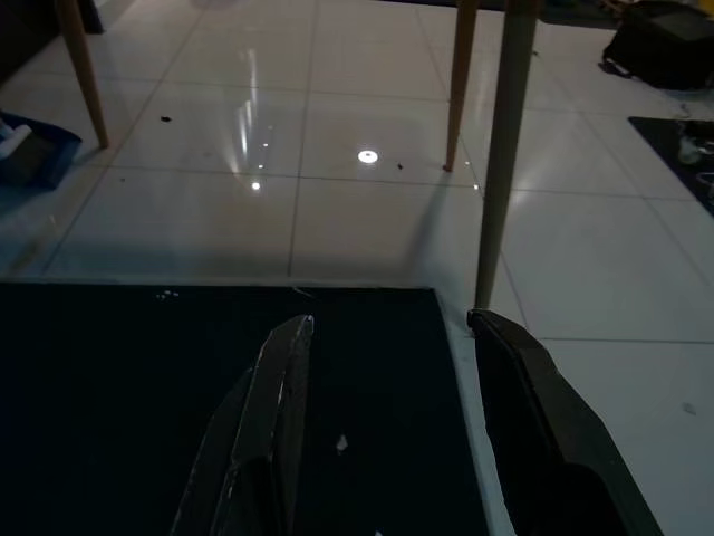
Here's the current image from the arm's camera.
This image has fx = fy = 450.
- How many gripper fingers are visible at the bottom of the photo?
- Two gripper fingers.
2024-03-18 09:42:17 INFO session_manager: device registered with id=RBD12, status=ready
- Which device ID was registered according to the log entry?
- The registered device ID is RBD12.
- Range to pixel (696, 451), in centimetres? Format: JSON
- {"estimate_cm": 90}
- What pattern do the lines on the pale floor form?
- The lines form a grid of rectangular tiles.
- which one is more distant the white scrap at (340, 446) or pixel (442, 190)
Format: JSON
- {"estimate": "pixel (442, 190)"}
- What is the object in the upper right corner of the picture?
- It appears to be a black bag resting on the floor.
